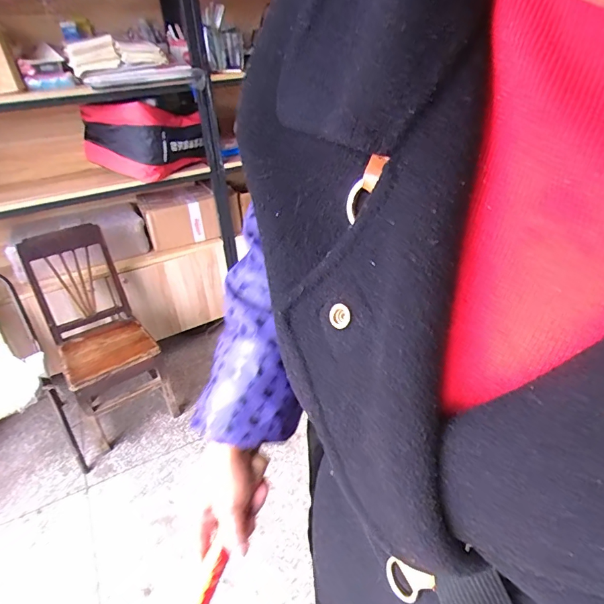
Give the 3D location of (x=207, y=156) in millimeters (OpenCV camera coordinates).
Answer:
(-361, -557, 1591)

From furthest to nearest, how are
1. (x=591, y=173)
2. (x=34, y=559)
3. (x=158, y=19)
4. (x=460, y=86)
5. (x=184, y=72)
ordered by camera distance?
(x=158, y=19) > (x=184, y=72) > (x=34, y=559) > (x=460, y=86) > (x=591, y=173)

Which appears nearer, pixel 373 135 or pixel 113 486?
pixel 373 135

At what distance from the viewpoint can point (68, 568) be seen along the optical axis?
45.33 inches

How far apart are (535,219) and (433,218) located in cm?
3.5

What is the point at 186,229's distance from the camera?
5.605 feet

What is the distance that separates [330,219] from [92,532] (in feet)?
4.59

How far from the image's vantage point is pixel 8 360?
1.42m

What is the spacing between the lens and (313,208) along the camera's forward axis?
0.21 meters

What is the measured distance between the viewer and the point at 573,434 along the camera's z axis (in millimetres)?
117

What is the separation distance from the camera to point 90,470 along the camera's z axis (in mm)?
1385

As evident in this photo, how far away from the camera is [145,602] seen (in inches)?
41.40

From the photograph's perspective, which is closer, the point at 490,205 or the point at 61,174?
the point at 490,205

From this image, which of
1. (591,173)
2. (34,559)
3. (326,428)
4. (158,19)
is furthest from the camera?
(158,19)

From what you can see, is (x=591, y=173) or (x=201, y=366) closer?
(x=591, y=173)

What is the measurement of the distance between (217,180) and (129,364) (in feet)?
2.55

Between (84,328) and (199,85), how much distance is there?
0.97 m

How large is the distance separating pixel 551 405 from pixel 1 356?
67.31 inches

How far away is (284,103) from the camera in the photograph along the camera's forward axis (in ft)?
0.68

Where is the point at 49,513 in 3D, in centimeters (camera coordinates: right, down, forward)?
(-78.6, 65.7, 129.2)

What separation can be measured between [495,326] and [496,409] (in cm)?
3.5

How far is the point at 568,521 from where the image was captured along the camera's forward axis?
0.12 meters

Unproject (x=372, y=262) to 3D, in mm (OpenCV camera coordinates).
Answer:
(30, -17, 178)
